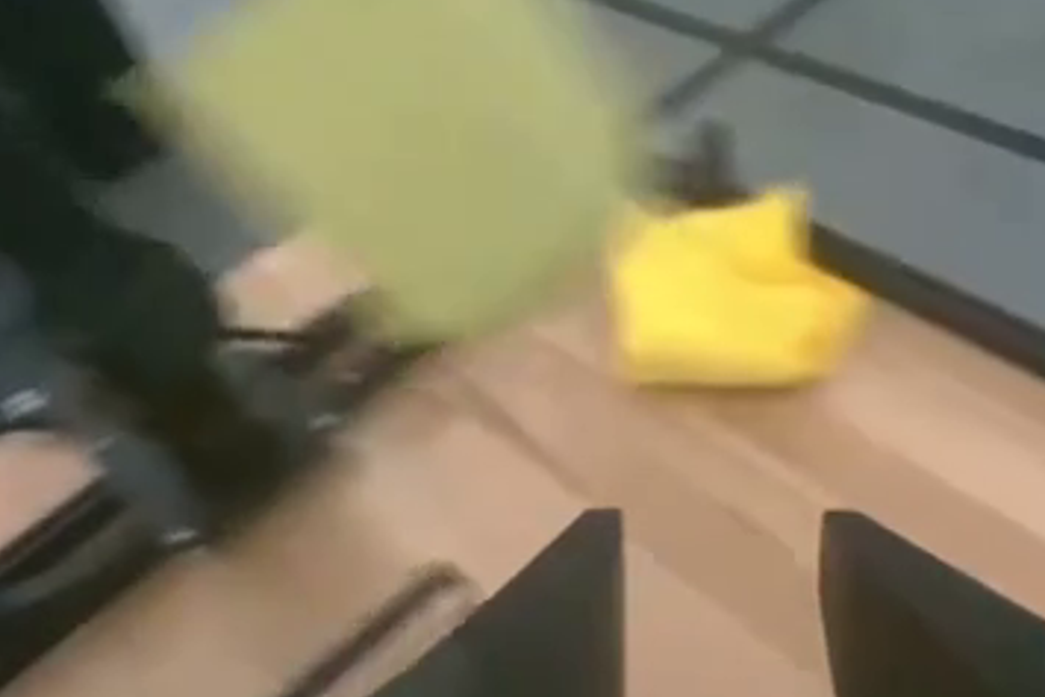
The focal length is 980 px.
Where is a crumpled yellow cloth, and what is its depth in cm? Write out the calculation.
Pixel: (713, 289)
Edges: (613, 316), (839, 278)
Size in the image = √((839 - 613)² + (316 - 278)²) = 229 px
True size ≈ 15.6 cm
Distance = focal length × true size / size in the image = 980 × 15.6 / 229 = 66.8 cm
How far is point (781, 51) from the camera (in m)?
2.357
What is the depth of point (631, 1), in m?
2.593
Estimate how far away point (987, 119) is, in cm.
209.2
